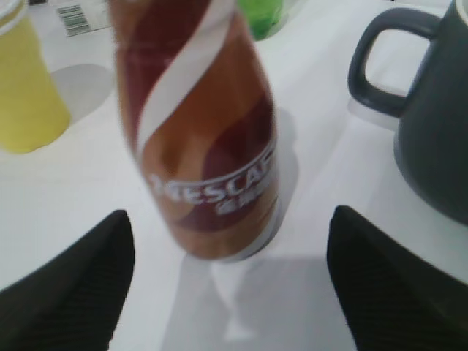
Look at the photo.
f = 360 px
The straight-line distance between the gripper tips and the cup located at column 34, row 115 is 15.2 centimeters.
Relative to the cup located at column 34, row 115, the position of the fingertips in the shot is lower.
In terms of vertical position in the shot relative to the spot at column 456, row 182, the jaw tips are further down.
